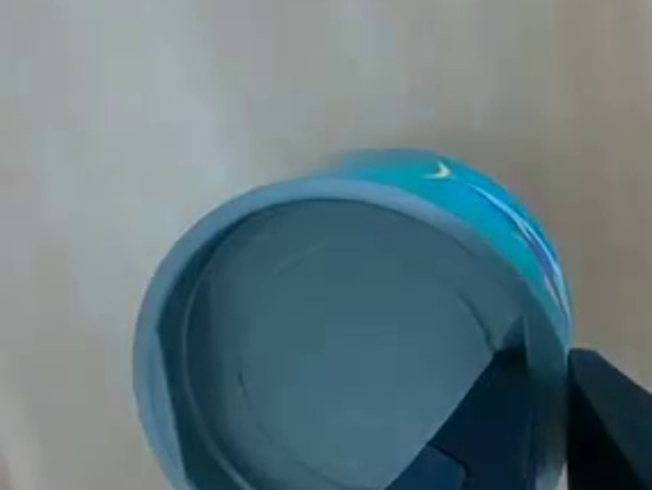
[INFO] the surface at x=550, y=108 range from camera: 13.7 centimeters.
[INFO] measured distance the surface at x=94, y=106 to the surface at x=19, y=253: 6.7 centimeters.
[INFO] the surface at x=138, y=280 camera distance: 31.5 centimeters.
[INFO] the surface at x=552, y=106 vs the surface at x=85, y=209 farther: The surface at x=85, y=209.
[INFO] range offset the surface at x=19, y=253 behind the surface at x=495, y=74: 18.2 centimeters.
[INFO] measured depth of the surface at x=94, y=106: 30.8 centimeters.
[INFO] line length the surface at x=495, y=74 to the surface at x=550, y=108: 1.3 centimeters.
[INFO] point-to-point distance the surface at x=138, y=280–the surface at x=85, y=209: 3.4 centimeters.
